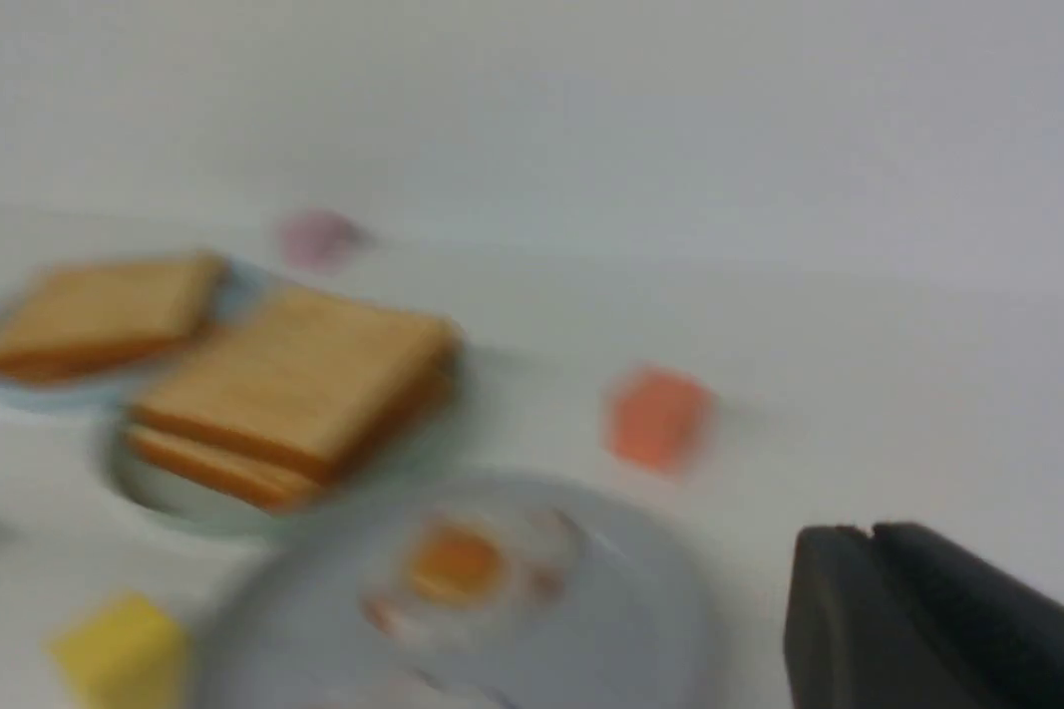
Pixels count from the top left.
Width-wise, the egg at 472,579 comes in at 8.3 centimetres.
